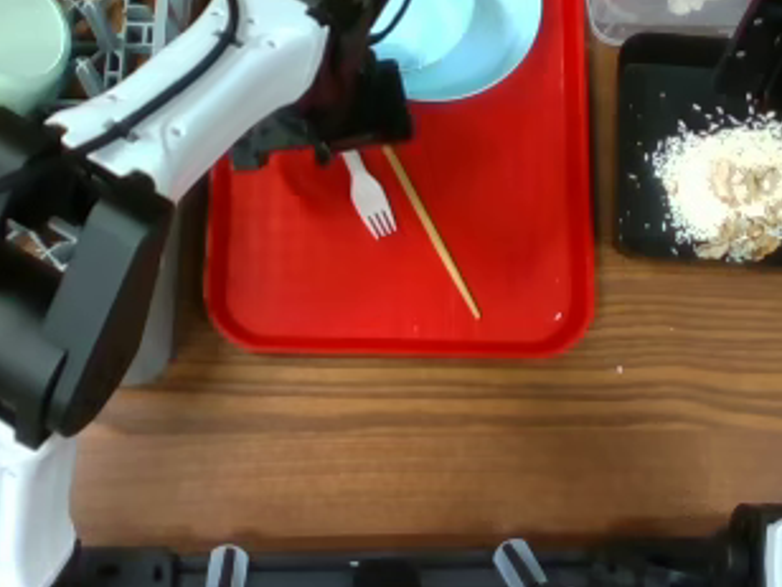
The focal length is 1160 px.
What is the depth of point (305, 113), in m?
0.762
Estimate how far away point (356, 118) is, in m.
0.807
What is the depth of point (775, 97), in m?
0.625
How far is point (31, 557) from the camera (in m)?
0.641
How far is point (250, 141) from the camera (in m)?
0.806
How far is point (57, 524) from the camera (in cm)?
65.7
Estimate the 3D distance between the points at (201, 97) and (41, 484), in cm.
21.8
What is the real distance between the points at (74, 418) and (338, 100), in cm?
32.1
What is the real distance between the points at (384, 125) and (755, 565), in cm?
36.2
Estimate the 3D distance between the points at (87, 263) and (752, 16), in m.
0.397
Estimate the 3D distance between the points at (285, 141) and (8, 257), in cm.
31.3
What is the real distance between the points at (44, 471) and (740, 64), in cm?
43.4
